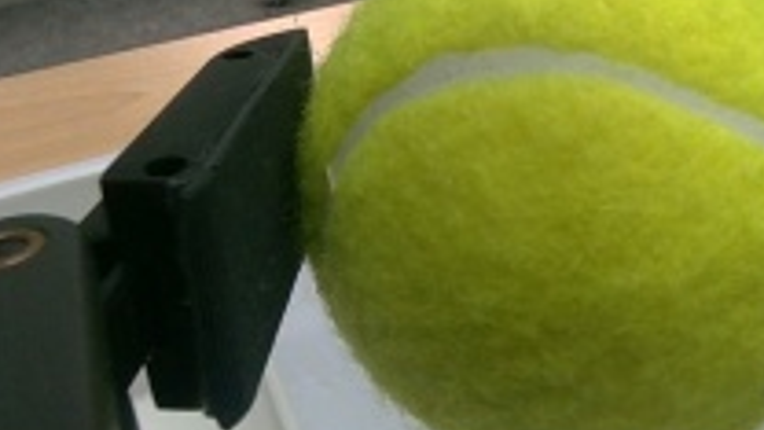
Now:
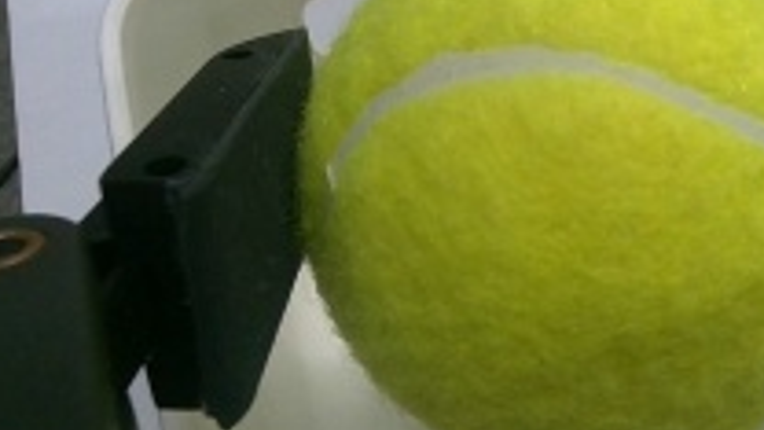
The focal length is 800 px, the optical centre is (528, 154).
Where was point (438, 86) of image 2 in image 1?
moved
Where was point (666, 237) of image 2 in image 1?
moved
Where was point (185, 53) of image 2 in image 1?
out of view
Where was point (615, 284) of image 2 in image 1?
moved
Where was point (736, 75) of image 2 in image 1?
moved
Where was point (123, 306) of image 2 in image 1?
on the gripper
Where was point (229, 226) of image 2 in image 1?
on the gripper
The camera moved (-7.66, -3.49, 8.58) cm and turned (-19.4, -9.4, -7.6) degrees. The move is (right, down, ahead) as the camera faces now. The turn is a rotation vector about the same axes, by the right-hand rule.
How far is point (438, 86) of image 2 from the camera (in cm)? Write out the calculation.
In image 1: it moved, so can't triangulate
Depth ≈ 8.2 cm
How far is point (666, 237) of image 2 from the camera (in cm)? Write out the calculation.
In image 1: it moved, so can't triangulate
Depth ≈ 7.9 cm
